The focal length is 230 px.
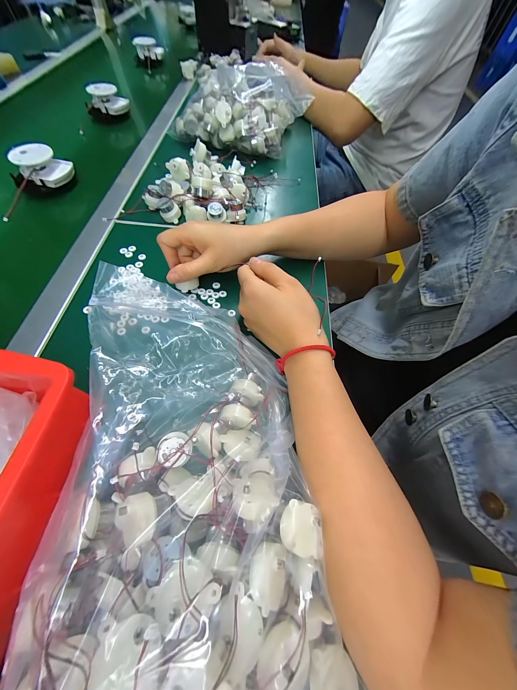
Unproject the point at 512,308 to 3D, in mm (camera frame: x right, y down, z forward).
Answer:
(189, -27, 175)

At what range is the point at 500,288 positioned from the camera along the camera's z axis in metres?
0.17

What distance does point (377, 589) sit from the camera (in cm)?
14.6

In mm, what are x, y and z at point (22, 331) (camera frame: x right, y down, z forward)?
(-299, -17, 298)

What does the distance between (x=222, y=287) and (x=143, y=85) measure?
0.98m

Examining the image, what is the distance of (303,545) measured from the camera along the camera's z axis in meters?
0.17

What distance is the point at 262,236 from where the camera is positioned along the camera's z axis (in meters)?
0.30

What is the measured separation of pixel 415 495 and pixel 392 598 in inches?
5.18

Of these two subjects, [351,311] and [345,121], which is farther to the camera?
[345,121]

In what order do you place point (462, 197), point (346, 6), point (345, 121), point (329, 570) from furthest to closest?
point (346, 6) → point (345, 121) → point (462, 197) → point (329, 570)

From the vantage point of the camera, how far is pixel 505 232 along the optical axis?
165mm

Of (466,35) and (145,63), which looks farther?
(145,63)

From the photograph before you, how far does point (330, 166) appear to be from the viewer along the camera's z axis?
816mm

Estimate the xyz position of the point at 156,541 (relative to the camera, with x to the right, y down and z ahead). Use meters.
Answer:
(-0.071, 0.137, 0.164)

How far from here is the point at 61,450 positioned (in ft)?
0.62

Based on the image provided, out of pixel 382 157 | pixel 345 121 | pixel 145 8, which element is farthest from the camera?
pixel 145 8

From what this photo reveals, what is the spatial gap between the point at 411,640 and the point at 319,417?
0.424 feet

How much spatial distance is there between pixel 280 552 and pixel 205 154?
1.858 ft

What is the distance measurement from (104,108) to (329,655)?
3.053 feet

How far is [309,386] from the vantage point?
21.1 centimetres

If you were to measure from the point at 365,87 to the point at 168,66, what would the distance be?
0.66 m

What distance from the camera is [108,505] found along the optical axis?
0.614ft

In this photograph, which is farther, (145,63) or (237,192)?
(145,63)
